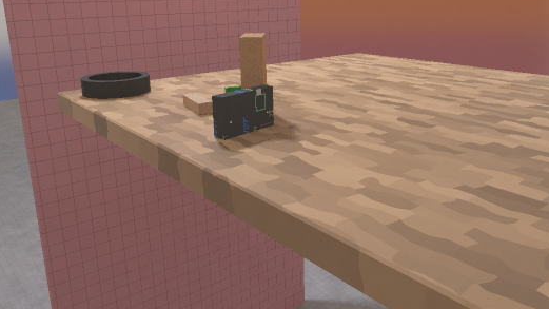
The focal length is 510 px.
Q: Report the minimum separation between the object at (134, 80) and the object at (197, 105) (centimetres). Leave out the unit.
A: 10
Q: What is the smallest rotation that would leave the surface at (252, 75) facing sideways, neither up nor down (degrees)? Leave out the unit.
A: 0
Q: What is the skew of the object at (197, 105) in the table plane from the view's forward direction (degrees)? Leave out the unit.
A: 25
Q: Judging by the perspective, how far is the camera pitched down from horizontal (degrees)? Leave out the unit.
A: 18
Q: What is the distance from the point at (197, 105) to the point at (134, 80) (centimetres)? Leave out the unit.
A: 16
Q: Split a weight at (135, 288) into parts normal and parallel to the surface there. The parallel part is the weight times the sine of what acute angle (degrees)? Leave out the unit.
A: 90
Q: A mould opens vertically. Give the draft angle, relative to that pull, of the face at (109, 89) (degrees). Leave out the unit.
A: 0
